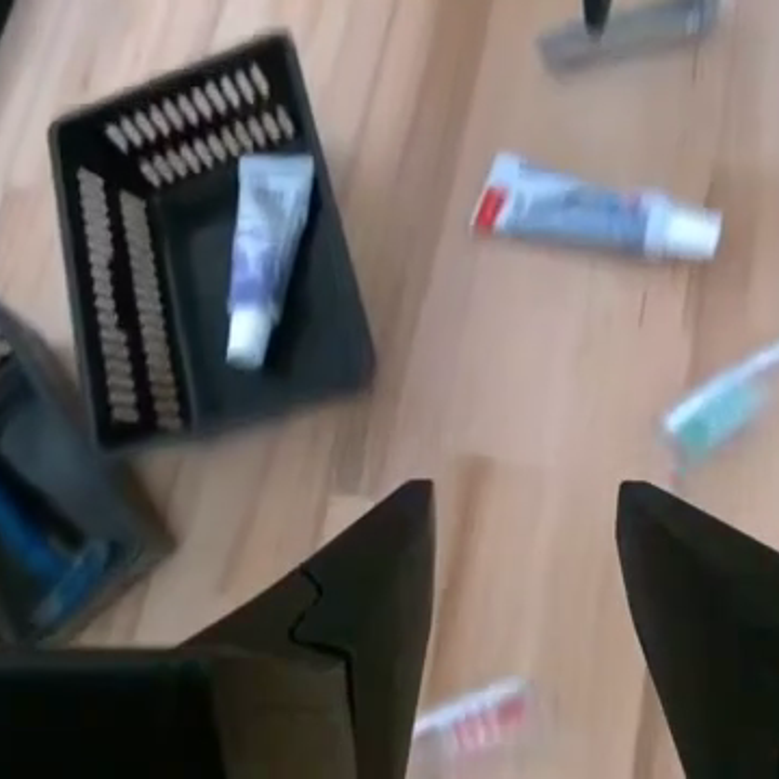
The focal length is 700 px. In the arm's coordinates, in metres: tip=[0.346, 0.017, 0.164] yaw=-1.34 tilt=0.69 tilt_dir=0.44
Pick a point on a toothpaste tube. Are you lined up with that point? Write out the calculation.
Toothpaste tube: pixel (269, 256)
Going straight down, the gripper lands at: (572, 583)
Error right in the picture ≈ -0.120 m
Error up in the picture ≈ 0.134 m
Picture right, in the arm's axes = (cos(yaw), sin(yaw)) = (cos(-1.34), sin(-1.34)) = (0.229, -0.973)
Picture up, in the arm's axes = (-sin(yaw), cos(yaw)) = (0.973, 0.229)
Move = error right * picture right + error up * picture up = -0.120 * (0.229, -0.973) + 0.134 * (0.973, 0.229) = (0.103, 0.147) m
New position = tip + move = (0.346, 0.017) + (0.103, 0.147) = (0.449, 0.164) m
Length of the move = sqrt(0.103^2 + 0.147^2) = 0.179 m
Lined up (within 0.02 m)? 0.179 >= 0.02, so no
